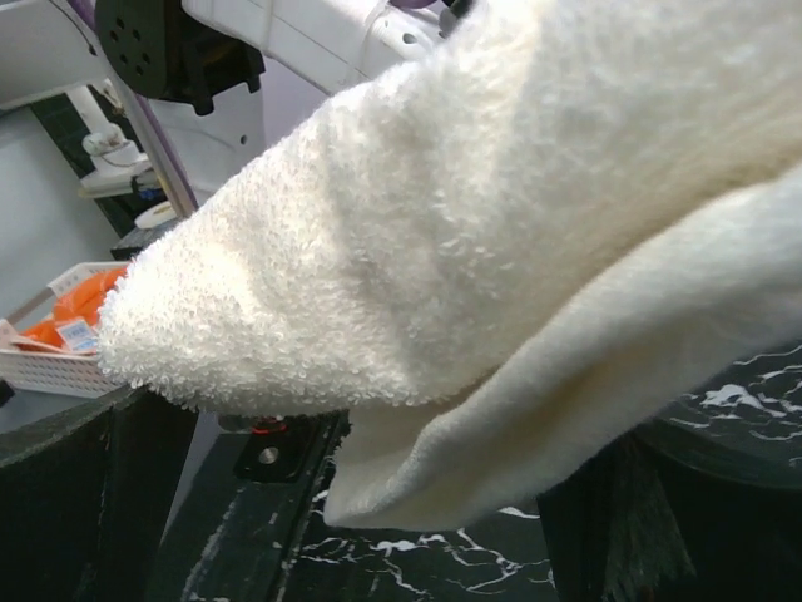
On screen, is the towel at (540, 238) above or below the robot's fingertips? above
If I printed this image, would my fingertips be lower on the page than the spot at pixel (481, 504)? no
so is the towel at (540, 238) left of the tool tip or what no
